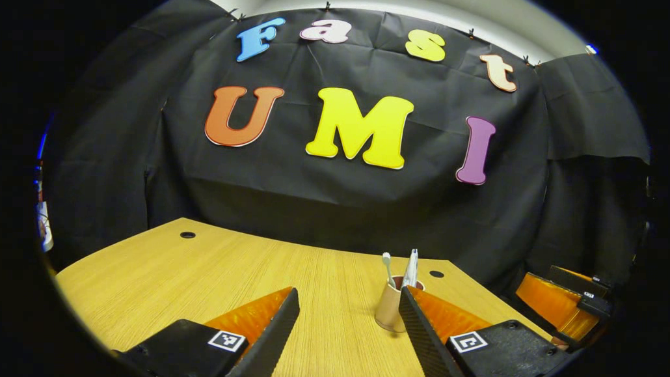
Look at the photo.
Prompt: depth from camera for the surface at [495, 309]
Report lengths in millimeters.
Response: 319 mm

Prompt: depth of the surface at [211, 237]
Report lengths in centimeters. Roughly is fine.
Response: 55 cm

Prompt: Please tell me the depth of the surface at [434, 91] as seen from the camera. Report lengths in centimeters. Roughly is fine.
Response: 61 cm

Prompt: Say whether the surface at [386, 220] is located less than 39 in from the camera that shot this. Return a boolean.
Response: true

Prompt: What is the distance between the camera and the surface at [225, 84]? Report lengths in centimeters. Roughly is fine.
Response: 60 cm

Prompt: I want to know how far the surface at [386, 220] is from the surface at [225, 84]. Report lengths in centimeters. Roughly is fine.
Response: 80 cm

